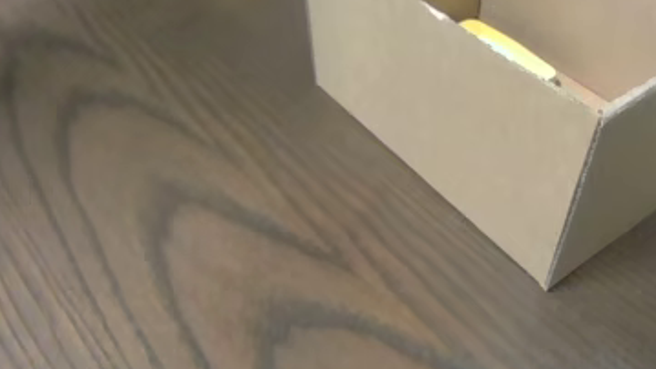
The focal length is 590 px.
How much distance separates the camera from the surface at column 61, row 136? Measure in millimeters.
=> about 354 mm
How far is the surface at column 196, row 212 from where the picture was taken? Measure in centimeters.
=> about 30.5 cm
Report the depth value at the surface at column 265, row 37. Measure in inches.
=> about 16.2 in
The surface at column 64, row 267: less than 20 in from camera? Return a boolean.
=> true
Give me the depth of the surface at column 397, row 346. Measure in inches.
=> about 9.5 in
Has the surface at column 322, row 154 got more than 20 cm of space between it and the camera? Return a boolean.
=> true
